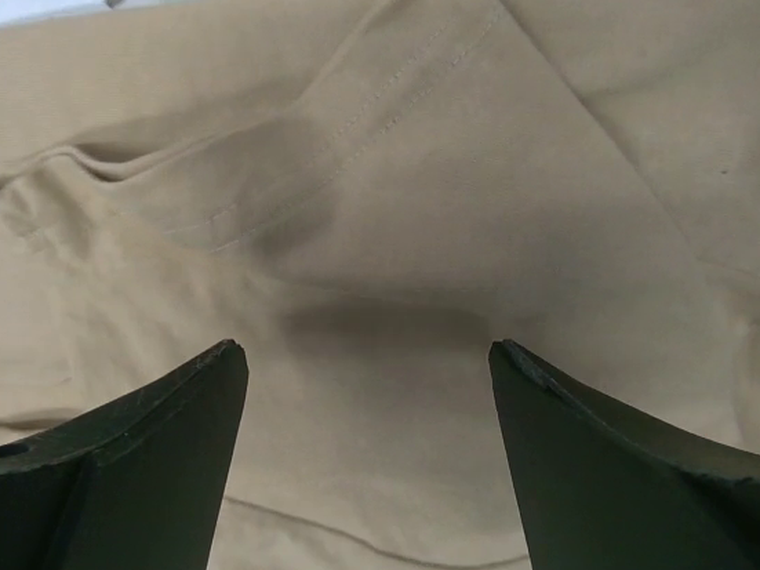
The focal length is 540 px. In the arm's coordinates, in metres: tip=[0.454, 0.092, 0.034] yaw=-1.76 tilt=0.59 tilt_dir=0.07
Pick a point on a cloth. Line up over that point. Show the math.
Cloth: at (450, 153)
Where the gripper would land: (378, 325)
Error right in the picture ≈ 0.020 m
Error up in the picture ≈ 0.052 m
Picture right, in the arm's axes = (cos(yaw), sin(yaw)) = (cos(-1.76), sin(-1.76)) = (-0.188, -0.982)
Picture up, in the arm's axes = (-sin(yaw), cos(yaw)) = (0.982, -0.188)
Move = error right * picture right + error up * picture up = 0.020 * (-0.188, -0.982) + 0.052 * (0.982, -0.188) = (0.047, -0.029) m
Goal = tip + move = (0.454, 0.092) + (0.047, -0.029) = (0.501, 0.063) m
Length of the move = sqrt(0.047^2 + (-0.029)^2) = 0.055 m
Lined up to begin with (within 0.02 m)? 0.055 >= 0.02, so no
